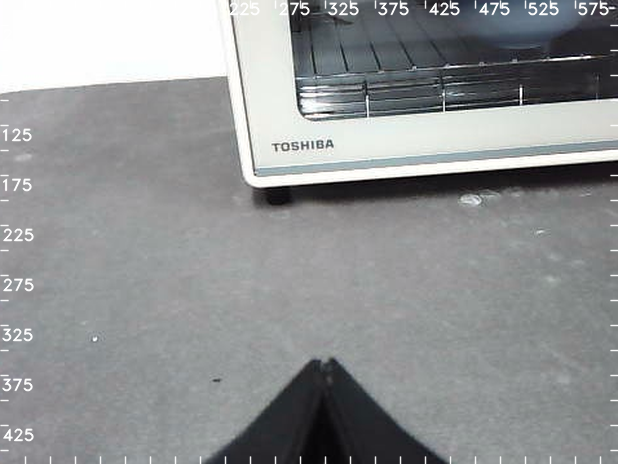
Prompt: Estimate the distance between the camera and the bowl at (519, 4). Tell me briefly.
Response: It's 35.7 cm away.

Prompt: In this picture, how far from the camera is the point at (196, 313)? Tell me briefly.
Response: 33.5 cm, roughly.

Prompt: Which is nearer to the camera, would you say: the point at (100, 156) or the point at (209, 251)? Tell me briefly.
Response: That would be the point at (209, 251).

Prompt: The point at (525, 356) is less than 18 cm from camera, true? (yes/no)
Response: No.

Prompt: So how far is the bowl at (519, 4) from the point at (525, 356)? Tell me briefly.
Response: Straight line: 21.0 cm.

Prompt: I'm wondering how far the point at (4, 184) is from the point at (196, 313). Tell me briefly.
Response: My estimate is 26.6 cm.

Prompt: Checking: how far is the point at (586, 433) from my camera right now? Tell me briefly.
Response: Estimated at 24.6 cm.

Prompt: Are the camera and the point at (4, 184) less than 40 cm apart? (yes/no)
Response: No.

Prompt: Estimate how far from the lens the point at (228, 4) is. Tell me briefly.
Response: It's roughly 35.3 cm from the lens.

